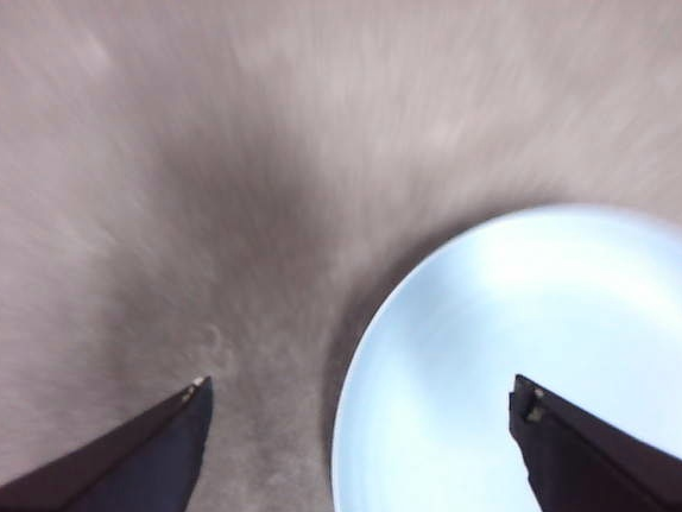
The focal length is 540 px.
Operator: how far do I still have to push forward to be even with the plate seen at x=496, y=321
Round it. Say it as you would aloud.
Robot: Ten centimetres
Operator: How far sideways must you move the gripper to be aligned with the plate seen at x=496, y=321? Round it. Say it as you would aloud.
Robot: Six centimetres right
